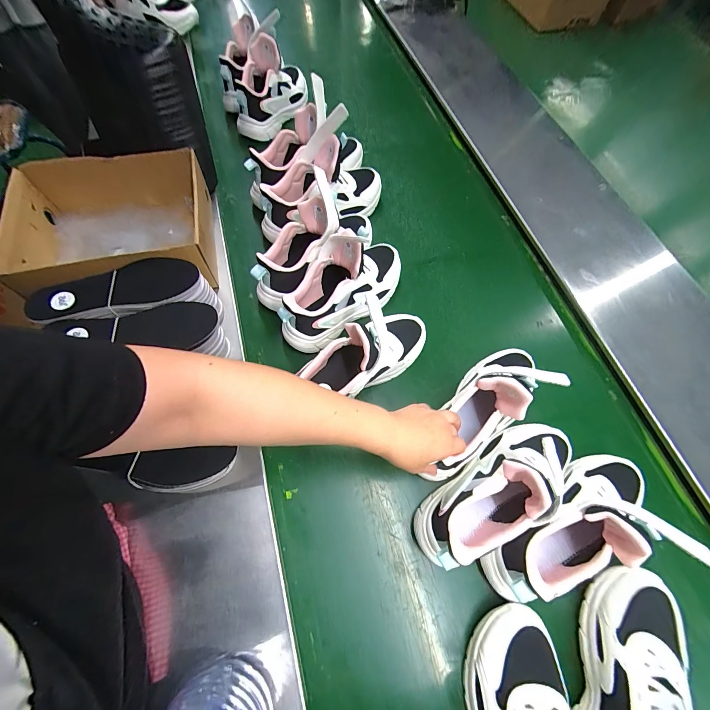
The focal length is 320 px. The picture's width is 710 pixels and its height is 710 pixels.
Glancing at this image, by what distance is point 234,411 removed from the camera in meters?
0.258

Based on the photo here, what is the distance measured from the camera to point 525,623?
1.169 feet

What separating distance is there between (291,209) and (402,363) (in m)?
0.323

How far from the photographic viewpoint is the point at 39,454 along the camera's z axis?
17.3cm

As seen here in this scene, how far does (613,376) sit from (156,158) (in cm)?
82.6

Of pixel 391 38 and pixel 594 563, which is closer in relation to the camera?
pixel 594 563

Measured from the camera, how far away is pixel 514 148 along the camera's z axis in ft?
2.531

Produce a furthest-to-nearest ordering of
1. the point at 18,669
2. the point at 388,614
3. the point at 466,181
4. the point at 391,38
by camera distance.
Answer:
the point at 391,38 → the point at 466,181 → the point at 388,614 → the point at 18,669

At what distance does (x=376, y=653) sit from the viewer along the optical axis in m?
0.376

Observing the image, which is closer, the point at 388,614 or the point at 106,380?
the point at 106,380

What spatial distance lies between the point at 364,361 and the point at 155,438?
9.24 inches

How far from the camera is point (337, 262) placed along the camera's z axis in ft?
1.634

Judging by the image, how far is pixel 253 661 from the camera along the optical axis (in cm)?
35.2

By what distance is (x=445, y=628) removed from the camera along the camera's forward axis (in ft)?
1.264

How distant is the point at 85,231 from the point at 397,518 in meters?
0.678

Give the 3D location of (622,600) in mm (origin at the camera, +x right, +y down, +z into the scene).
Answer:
(298, 273, 358)

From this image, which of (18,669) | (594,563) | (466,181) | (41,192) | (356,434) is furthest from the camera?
(466,181)

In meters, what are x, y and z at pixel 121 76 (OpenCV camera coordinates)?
(-0.350, -0.418, 0.483)

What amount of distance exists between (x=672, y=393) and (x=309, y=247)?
61.6cm

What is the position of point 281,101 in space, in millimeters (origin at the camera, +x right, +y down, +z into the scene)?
(-158, -547, 693)

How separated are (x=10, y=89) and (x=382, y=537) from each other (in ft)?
4.292

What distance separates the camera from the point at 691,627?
40.0 cm

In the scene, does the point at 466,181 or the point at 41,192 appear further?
the point at 466,181
